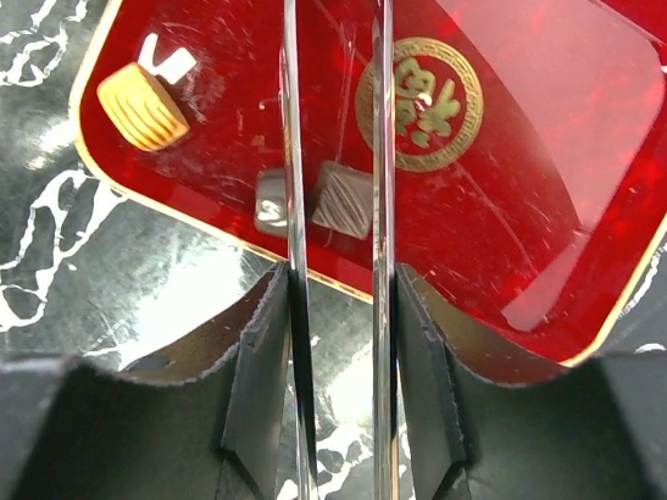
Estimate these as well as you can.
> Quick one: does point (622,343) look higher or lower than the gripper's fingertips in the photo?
lower
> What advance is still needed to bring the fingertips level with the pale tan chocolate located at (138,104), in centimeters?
about 5.3 centimeters
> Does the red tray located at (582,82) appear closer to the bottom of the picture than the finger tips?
no
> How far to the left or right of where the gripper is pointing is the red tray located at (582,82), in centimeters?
right 10.7 centimeters
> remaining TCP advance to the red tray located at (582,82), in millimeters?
about 99 millimeters
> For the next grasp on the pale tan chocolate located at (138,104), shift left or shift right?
left
